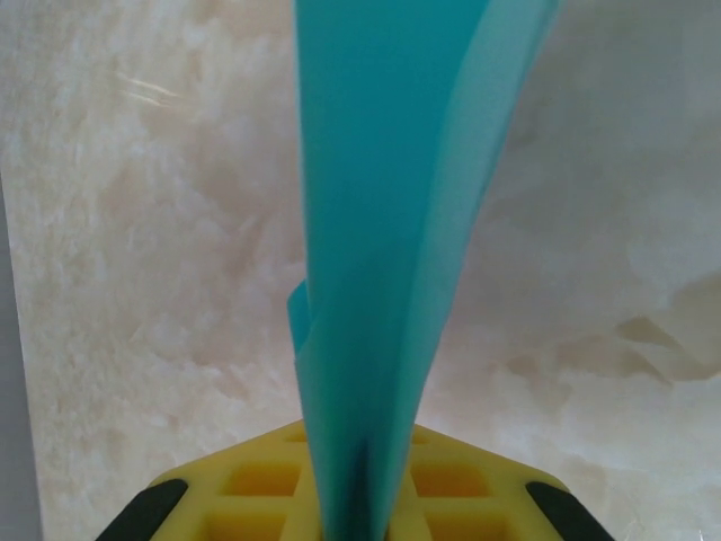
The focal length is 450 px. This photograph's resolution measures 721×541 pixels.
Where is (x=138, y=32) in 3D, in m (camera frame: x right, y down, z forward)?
(-0.143, -0.161, 0.291)

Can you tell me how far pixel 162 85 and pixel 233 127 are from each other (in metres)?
0.079

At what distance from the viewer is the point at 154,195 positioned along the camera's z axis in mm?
281

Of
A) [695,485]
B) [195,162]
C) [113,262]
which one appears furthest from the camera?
[113,262]

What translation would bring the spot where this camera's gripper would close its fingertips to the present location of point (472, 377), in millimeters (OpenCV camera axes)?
(42, 3, 67)

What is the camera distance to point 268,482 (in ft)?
0.236

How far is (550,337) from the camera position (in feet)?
0.475

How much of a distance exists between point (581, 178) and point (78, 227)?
35.7 cm

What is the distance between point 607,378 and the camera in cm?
13.5

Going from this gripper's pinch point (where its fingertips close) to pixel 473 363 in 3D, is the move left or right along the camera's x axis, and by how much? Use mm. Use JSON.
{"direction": "right", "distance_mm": 43}

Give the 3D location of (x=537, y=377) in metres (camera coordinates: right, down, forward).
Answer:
(0.062, 0.034, 0.147)

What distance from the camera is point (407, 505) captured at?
0.199 ft

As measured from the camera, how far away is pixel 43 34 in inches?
15.03

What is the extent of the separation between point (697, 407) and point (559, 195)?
0.237ft

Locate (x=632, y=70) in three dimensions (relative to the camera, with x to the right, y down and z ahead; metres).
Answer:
(0.083, -0.060, 0.130)

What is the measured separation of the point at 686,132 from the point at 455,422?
117 millimetres

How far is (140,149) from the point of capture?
0.956 ft

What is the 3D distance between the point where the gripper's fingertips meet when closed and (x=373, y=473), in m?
0.041

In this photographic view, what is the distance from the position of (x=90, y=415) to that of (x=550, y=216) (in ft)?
1.166

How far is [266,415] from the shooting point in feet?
0.736

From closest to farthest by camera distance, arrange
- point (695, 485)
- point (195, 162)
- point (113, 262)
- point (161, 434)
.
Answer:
point (695, 485) → point (195, 162) → point (161, 434) → point (113, 262)

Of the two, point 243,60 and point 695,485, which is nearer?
point 695,485

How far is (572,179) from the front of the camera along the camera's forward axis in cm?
14.0

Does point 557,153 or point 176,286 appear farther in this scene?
point 176,286

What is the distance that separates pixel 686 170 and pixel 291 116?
15.8 centimetres

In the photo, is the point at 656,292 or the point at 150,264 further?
the point at 150,264

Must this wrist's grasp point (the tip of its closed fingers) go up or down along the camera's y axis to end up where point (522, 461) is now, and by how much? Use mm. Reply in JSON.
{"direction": "down", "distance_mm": 30}
